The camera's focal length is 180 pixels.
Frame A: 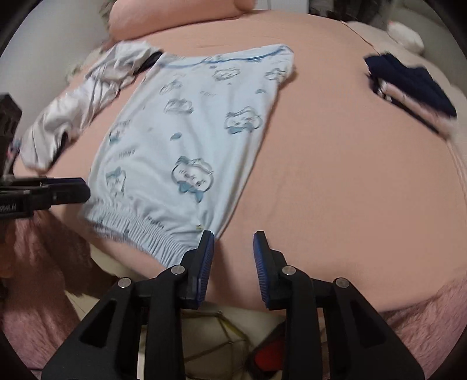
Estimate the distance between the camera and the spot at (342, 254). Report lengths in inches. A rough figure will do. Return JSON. {"value_in": 5}
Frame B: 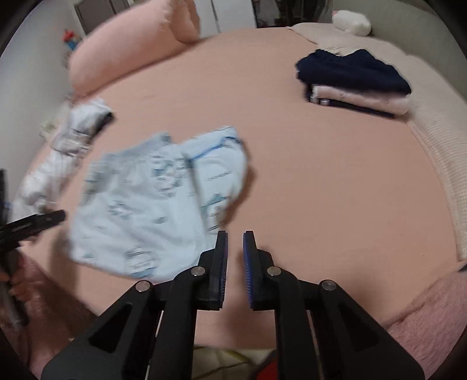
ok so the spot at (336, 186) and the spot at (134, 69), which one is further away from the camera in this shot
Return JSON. {"value": "spot at (134, 69)"}
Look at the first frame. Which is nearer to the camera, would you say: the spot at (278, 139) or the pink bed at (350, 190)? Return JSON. {"value": "pink bed at (350, 190)"}
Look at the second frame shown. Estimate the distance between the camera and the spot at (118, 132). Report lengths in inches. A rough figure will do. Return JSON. {"value_in": 13}
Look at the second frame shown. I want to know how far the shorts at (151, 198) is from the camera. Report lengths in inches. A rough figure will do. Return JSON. {"value_in": 7}
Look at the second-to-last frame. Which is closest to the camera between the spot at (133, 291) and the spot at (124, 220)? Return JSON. {"value": "spot at (133, 291)"}
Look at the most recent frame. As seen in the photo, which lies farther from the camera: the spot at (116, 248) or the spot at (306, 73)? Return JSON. {"value": "spot at (306, 73)"}
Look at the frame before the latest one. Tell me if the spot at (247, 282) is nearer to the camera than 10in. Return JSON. {"value": true}
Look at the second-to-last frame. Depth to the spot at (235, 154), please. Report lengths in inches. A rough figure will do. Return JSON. {"value_in": 6}
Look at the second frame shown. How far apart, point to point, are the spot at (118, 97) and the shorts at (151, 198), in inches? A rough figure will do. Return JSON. {"value_in": 22}
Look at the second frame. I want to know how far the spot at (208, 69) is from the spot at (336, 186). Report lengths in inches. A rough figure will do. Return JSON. {"value_in": 17}
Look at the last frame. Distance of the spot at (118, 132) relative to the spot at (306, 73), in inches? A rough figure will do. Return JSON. {"value_in": 15}
